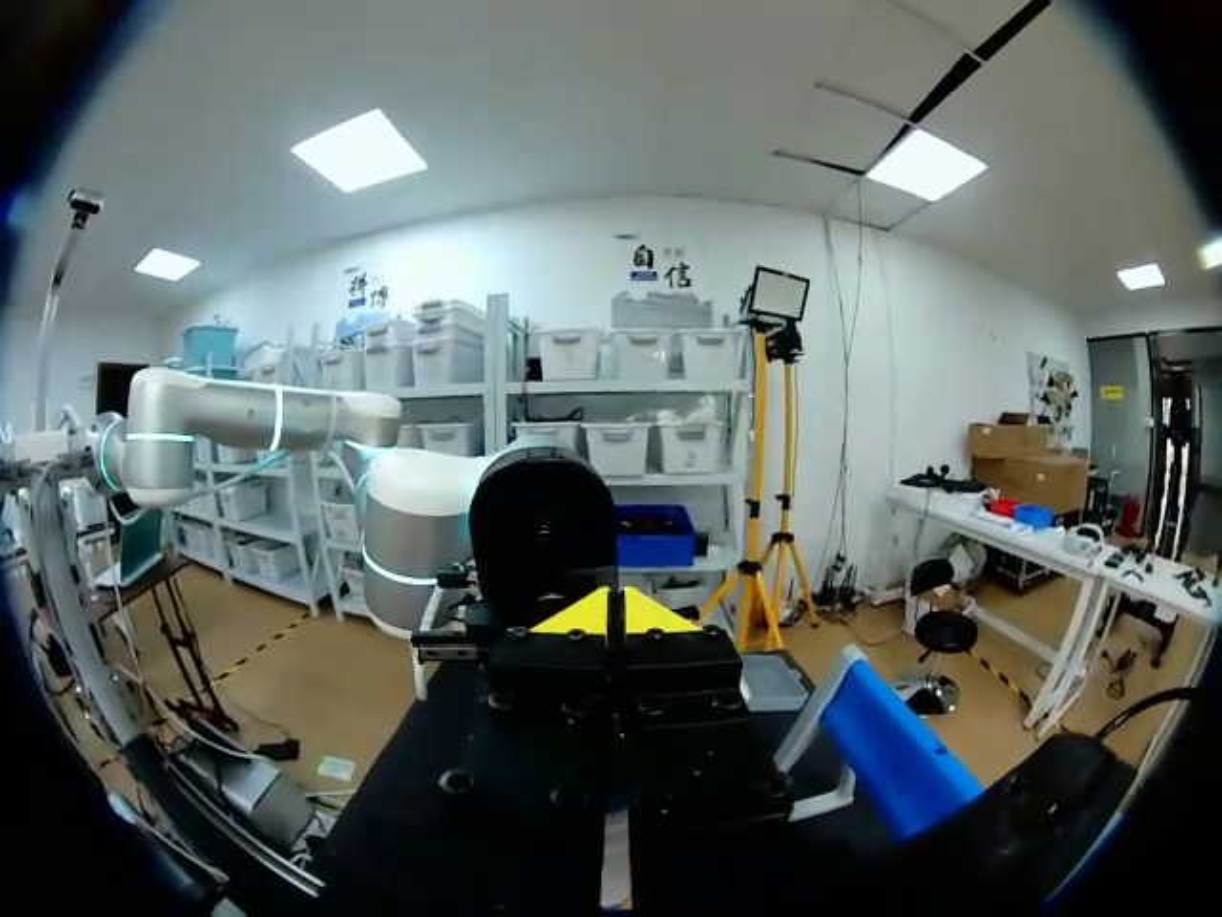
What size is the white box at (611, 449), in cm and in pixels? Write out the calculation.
Actual span ≈ 24.4 cm
Endpoints: (589, 449), (646, 449)
Apparent span = 646 - 589 = 57 px
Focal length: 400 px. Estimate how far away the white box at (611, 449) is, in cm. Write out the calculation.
Distance from the camera = focal length · actual span / apparent span = 400 · 24.4 / 57 = 171.2 cm
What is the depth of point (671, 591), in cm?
202.7
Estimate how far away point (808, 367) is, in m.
2.288
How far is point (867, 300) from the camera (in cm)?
226.7
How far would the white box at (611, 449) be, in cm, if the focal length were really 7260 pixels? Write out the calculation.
Distance from the camera = focal length · actual span / apparent span = 7260 · 24.4 / 57 = 3107.8 cm
